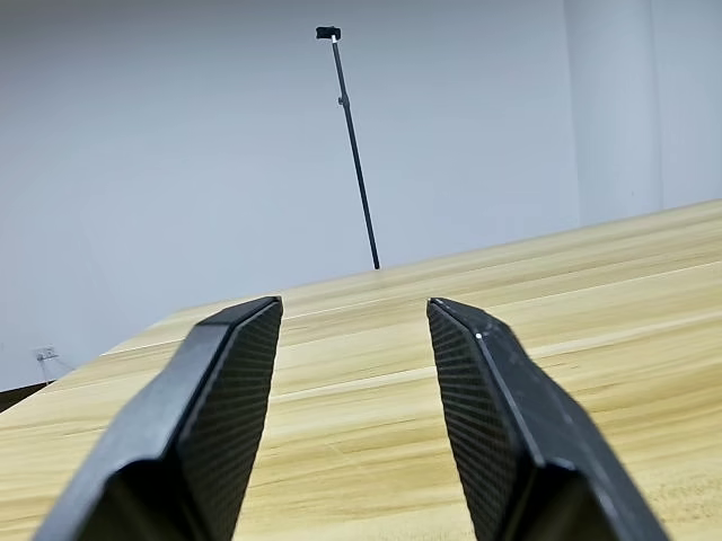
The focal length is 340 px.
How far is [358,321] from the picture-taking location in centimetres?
51.0

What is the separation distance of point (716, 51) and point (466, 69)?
1.03 metres

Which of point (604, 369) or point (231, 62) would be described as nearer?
point (604, 369)

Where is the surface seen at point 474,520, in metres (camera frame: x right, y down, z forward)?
(0.022, 0.047, 0.070)

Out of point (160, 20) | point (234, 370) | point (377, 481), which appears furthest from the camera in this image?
point (160, 20)

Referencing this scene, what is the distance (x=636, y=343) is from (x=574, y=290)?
0.542 ft

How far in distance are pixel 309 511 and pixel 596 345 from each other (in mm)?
275

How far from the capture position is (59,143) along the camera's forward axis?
4.828 feet

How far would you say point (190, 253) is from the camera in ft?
5.20

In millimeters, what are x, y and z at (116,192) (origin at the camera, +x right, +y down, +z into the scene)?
(-1105, -430, 1524)

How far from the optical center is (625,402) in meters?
0.23

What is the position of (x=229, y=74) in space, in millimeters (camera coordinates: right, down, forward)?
(-555, -878, 1405)

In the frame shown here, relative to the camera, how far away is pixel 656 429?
20.1 centimetres

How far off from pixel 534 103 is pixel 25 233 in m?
2.34

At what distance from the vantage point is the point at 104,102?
4.696ft

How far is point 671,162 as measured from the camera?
4.769 feet

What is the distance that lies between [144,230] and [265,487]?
168.3cm

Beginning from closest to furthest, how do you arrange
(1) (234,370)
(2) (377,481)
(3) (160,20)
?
(1) (234,370) < (2) (377,481) < (3) (160,20)

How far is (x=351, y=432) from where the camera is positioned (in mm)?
260

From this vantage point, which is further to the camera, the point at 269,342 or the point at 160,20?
the point at 160,20

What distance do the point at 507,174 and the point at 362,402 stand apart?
149.8 cm

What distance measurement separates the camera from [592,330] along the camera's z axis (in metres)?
0.34

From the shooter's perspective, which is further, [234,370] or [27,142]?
[27,142]
